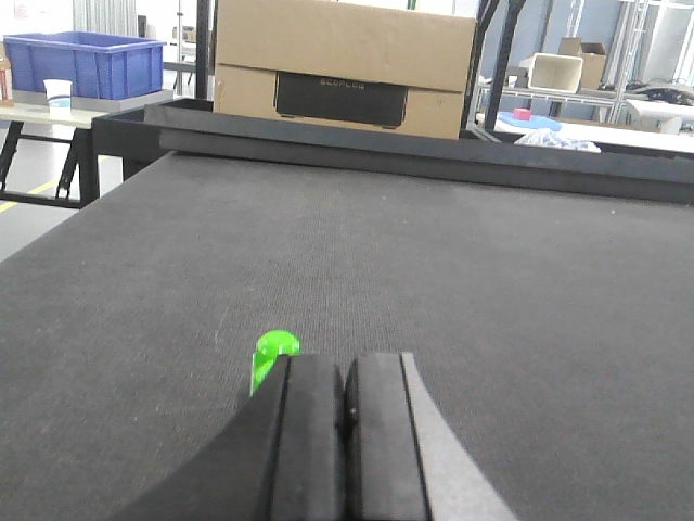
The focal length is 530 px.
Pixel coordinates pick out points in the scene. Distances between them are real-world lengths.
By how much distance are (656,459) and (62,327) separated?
0.424 meters

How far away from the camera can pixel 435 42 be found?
0.944m

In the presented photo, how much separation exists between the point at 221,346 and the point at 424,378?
153mm

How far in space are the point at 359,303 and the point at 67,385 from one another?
0.813ft

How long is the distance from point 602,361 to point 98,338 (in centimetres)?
40.0

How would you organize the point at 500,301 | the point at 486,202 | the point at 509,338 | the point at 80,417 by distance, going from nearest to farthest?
the point at 80,417, the point at 509,338, the point at 500,301, the point at 486,202

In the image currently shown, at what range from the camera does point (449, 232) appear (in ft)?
2.353

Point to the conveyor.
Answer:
[434,271]

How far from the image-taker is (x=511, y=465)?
0.318 metres

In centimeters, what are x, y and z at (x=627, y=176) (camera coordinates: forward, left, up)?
(99.0, -53.2, 10.9)

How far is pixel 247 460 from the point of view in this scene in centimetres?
7.9

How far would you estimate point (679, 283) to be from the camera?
0.630 m

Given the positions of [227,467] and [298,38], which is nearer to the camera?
[227,467]

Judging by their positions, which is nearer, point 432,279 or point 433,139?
point 432,279

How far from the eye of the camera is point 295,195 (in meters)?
0.805

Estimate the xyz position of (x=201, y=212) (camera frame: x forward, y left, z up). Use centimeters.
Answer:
(69.6, 17.6, 3.1)

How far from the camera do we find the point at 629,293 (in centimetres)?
59.0

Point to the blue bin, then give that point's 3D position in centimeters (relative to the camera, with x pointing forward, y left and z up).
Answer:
[81, 64], at (144.7, 68.3, 46.0)

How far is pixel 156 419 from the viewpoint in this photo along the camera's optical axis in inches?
12.84
